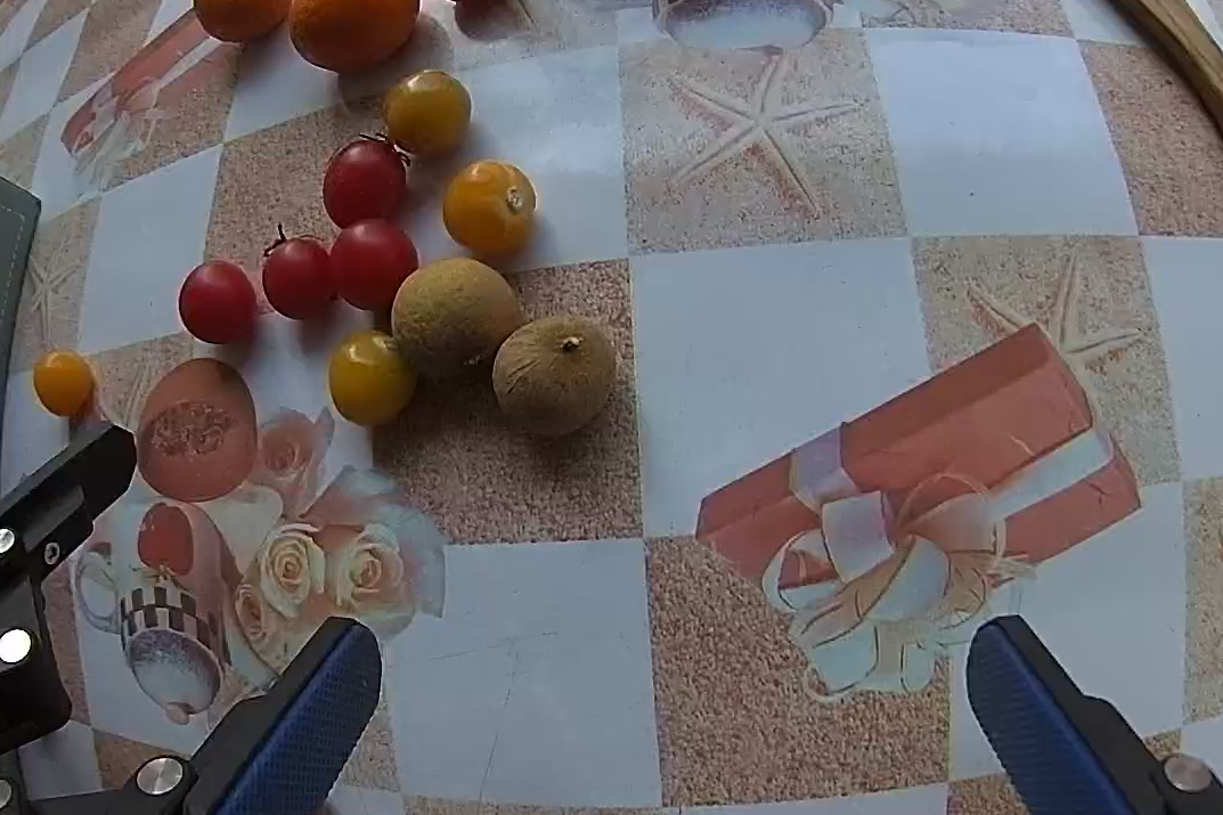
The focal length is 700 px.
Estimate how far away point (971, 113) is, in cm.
15.6
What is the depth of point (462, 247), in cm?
16.5
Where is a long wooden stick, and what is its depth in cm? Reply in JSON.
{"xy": [1159, 9], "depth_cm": 14.2}
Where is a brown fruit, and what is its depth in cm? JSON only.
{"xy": [559, 364], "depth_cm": 13.6}
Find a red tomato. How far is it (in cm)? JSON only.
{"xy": [375, 255], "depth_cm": 14.9}
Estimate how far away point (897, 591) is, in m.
0.144
